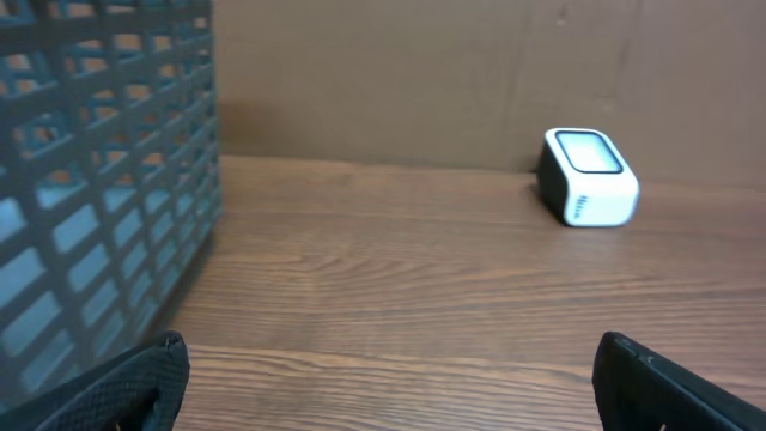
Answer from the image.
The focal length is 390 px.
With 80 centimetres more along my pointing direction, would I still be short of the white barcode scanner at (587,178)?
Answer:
Nope
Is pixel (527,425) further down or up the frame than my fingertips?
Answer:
Down
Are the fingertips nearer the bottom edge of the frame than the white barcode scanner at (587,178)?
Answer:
Yep
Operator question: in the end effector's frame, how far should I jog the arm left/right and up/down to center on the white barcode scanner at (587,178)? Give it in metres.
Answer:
0.241 metres right / 0.090 metres down
